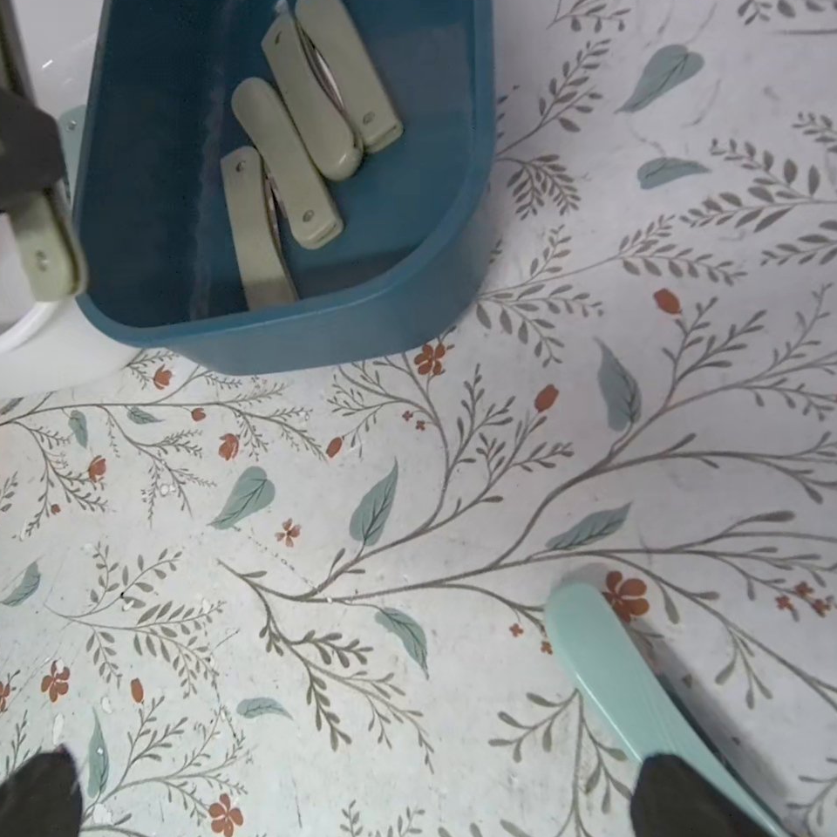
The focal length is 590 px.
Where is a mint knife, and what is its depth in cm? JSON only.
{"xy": [615, 669], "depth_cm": 17.9}
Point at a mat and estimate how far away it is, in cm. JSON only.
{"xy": [524, 507], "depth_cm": 20.8}
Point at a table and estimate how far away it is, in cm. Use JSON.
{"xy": [704, 354], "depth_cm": 19.7}
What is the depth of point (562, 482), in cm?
20.5
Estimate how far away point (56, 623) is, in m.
0.28
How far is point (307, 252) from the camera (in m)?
0.27
